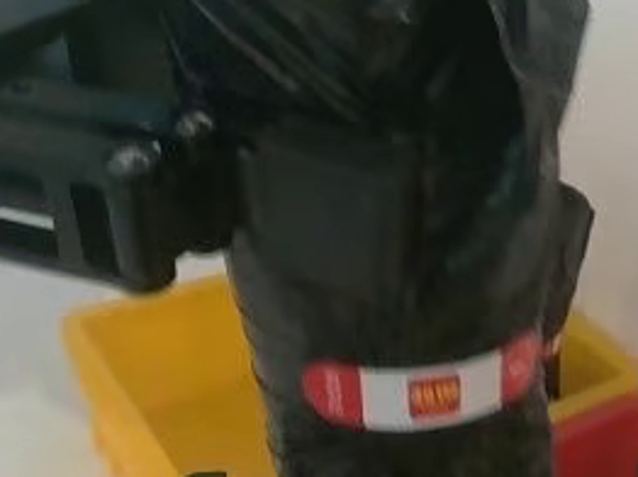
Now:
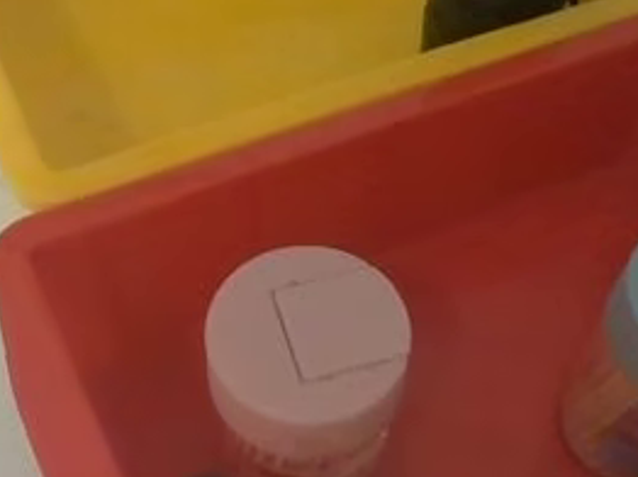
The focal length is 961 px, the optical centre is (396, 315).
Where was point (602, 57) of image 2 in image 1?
[586, 431]
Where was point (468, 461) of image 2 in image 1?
out of view
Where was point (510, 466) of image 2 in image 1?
out of view
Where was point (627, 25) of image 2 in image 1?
[599, 409]
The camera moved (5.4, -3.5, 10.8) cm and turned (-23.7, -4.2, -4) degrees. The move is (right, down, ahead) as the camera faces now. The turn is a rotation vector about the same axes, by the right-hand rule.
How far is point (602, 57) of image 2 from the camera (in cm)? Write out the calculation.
Match in image 1: (586, 431)
Lens distortion: small
Corrected for the turn = (586, 431) rotated by (23.7, 4.2, 4) degrees = (675, 40)
Parallax in x = 675 - 602 = 73 px
Pixels from centre = 675 - 396 = 279 px
Depth = (focal length * move right - pixels from centre * move ahead) / parallax = (961 * 5.4 - 279 * 10.8) / 73 = (5189.4 - 3013.2) / 73 = 2176.2 / 73 = 29.8 cm
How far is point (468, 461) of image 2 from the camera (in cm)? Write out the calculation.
Match in image 1: out of view, so can't triangulate
Depth by eye ~ 30.0 cm
